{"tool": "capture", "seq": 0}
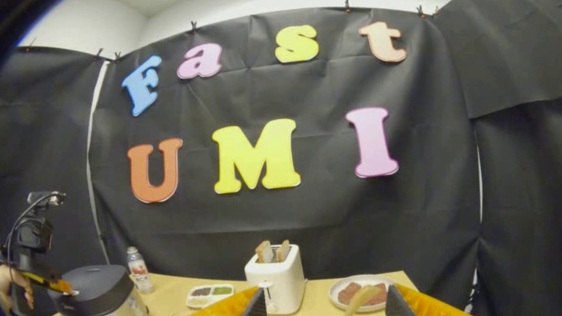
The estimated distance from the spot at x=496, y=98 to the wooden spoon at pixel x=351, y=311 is 37.0 inches.
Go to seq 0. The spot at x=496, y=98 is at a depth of 23.6 inches.
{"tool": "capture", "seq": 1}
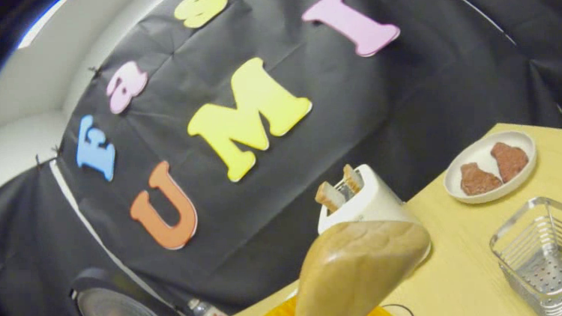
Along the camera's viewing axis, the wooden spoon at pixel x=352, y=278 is 2.4 inches out.
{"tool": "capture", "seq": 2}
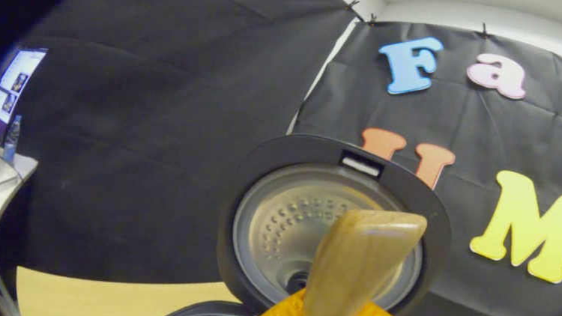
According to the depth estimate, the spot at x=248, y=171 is 7.7 inches from the camera.
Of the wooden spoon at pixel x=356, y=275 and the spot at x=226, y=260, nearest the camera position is the wooden spoon at pixel x=356, y=275.
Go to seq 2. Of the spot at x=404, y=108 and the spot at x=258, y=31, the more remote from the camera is the spot at x=258, y=31.
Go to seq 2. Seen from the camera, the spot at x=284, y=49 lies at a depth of 38.6 inches.
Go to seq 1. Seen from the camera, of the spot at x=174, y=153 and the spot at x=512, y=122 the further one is the spot at x=174, y=153.
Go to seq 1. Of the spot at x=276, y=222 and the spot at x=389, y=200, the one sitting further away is the spot at x=276, y=222.
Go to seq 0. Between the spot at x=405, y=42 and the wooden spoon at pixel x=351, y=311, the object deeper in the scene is the spot at x=405, y=42.
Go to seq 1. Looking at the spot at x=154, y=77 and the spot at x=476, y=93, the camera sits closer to the spot at x=476, y=93.
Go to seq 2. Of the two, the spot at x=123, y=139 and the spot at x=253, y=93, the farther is the spot at x=253, y=93.
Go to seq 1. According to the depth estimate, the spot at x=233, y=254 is 28.9 inches from the camera.
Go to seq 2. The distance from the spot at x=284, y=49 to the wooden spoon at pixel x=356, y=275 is 43.1 inches.
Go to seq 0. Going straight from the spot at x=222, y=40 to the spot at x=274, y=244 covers 45.0 inches.
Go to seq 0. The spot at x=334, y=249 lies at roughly 31.7 inches from the camera.
